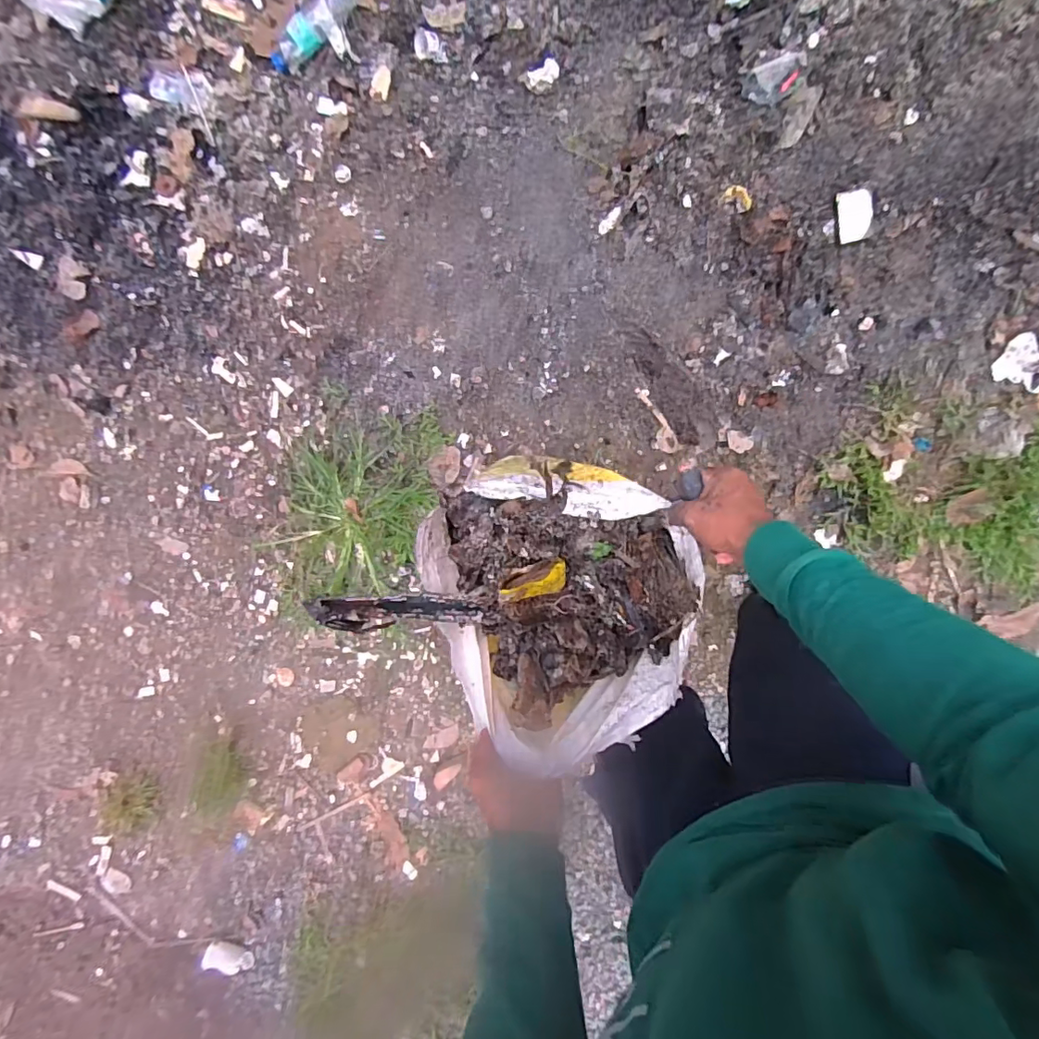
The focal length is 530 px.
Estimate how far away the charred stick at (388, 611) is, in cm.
57.7
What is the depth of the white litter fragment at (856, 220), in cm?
113.1
